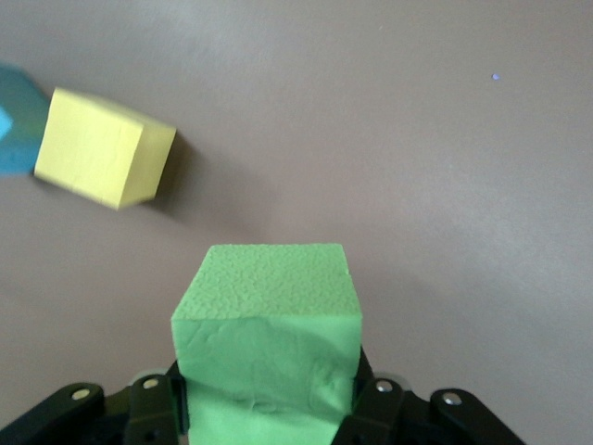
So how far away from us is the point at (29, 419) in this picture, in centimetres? approximately 9.4 centimetres
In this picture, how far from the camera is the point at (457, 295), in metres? approximately 0.312 metres
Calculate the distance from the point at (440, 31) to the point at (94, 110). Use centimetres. approximately 25.3 centimetres
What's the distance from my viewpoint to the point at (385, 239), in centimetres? approximately 30.4 centimetres
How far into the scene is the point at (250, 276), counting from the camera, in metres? approximately 0.135 metres
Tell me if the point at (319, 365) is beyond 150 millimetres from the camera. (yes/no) no
